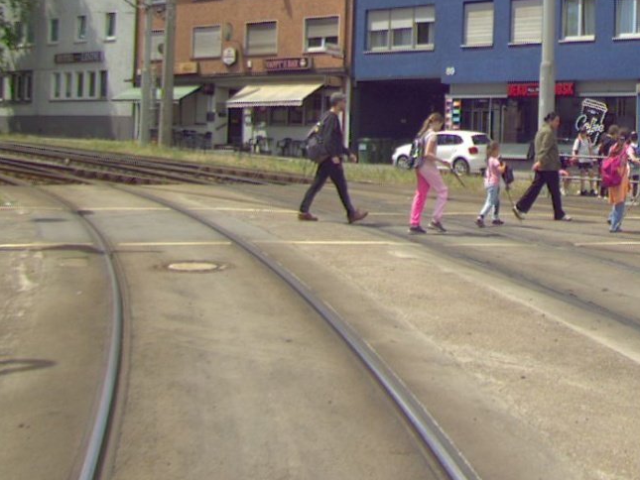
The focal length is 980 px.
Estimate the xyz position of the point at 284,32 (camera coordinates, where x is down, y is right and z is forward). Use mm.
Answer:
(-8985, -1547, 44321)

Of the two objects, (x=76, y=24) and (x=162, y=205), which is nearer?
(x=162, y=205)

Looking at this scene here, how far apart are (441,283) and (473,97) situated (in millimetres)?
30365

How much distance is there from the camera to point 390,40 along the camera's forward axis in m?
40.2

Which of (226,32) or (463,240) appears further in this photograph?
(226,32)

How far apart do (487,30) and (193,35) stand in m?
17.7

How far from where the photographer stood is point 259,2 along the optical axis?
45.4 meters

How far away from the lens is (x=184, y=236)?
11.6 metres

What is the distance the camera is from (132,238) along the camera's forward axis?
1150 centimetres

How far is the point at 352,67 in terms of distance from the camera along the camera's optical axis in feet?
136

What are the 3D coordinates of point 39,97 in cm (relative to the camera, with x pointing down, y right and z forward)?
(-788, -1564, 5839)

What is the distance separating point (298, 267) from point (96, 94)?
47.2m

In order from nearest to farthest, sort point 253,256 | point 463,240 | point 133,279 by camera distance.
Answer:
point 133,279, point 253,256, point 463,240

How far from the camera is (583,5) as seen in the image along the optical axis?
33.6m

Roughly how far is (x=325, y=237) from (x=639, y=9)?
953 inches

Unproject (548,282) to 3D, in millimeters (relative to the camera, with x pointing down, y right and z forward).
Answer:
(389, 2106, 8994)

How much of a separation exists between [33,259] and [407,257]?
362 cm

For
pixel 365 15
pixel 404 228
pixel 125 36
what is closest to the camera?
pixel 404 228

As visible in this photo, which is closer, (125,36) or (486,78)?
(486,78)

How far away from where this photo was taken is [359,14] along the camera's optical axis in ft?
135

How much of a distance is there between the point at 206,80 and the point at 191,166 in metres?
21.8

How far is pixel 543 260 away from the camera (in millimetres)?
10195

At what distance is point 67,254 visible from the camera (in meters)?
10.3
